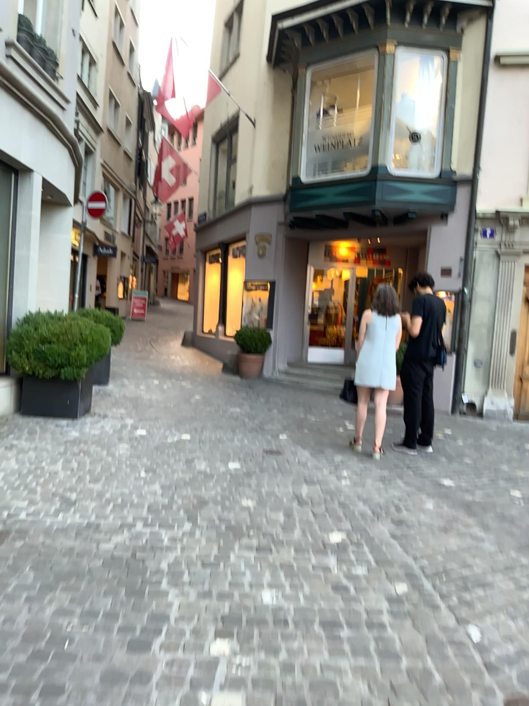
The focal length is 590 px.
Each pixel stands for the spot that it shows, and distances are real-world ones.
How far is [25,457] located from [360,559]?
8.88ft

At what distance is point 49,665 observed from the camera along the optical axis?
2109 mm

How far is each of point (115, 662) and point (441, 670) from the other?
4.00 feet

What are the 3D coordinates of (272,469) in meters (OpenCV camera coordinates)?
(0.08, 1.01, 4.86)

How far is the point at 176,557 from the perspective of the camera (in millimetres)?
3074

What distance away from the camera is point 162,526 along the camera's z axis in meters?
3.47

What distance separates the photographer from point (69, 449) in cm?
483

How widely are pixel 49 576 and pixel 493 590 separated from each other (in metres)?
2.16

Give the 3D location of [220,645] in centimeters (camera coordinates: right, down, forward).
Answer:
(-17, 117, 231)

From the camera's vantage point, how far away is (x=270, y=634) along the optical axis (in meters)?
2.41

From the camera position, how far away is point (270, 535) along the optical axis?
3.48 m

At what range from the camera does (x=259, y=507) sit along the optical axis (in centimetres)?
394

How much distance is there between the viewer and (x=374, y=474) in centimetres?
495

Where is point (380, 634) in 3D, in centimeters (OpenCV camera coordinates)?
(49, 121, 248)

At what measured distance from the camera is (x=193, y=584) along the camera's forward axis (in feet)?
9.13
